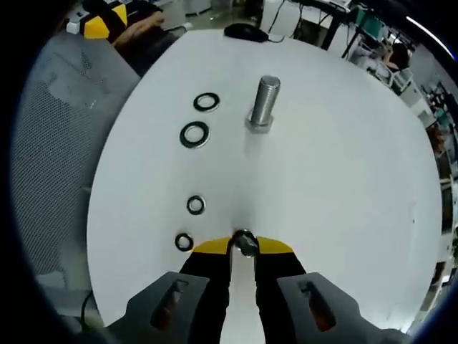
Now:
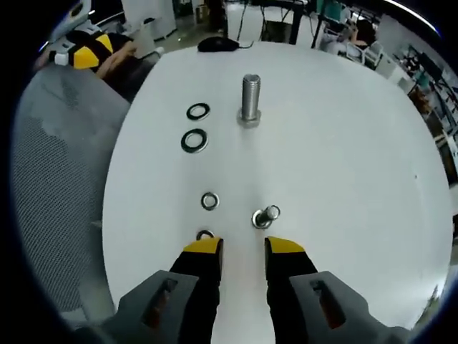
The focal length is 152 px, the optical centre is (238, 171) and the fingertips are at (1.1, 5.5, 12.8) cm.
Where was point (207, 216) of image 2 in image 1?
[190, 220]
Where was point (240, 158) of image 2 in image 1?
[239, 165]
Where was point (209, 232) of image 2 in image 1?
[188, 236]
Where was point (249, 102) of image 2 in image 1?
[262, 106]
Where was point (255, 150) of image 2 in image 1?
[257, 158]
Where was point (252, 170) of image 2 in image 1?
[248, 181]
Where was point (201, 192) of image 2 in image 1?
[189, 194]
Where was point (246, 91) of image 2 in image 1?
[261, 94]
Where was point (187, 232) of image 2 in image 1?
[167, 234]
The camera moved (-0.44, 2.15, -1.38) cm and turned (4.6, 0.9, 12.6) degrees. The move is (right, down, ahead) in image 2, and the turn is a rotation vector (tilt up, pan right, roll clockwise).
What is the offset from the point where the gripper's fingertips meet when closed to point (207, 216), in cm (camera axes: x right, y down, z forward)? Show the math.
Same point in image 1: (190, 220)
Lens distortion: small
With the camera's turn undone = (190, 220) rotated by (-4.6, -0.9, -12.6) degrees = (199, 244)
Parallax in y = 244 - 216 = 28 px
Pixels from centre = 244 - 171 = 73 px
Depth = (focal length · move down - pixels from centre · move ahead) / parallax = (152 · 2.15 - 73 · (-1.38)) / 28 = (326.8 - (-100.74)) / 28 = 427.54 / 28 = 15.3 cm
Right of the camera ≈ -3.2 cm
Down from the camera ≈ 4.8 cm
From the fingertips = (right, down, depth) - fingertips = (-3.2, 4.8, 15.3) - (1.1, 5.5, 12.8) = (-4.3, -0.7, 2.5) cm
Would closing now pinch that exact spot? no
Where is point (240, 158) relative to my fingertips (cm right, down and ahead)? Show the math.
Same point in image 1: (239, 165)
Lens distortion: small
With the camera's turn undone = (239, 165) rotated by (-4.6, -0.9, -12.6) degrees = (237, 177)
Parallax in y = 177 - 158 = 19 px
Pixels from centre = 177 - 171 = 6 px
Depth = (focal length · move down - pixels from centre · move ahead) / parallax = (152 · 2.15 - 6 · (-1.38)) / 19 = (326.8 - (-8.28)) / 19 = 335.08 / 19 = 17.6 cm
Right of the camera = (x - centre x) · depth / focal length = (240 - 238) · 17.6 / 152 = 0.2 cm
Down from the camera = (y - centre y) · depth / focal length = (158 - 171) · 17.6 / 152 = -1.5 cm
From the fingertips = (right, down, depth) - fingertips = (0.2, -1.5, 17.6) - (1.1, 5.5, 12.8) = (-0.9, -7.0, 4.8) cm
Would closing now pinch that exact spot? no
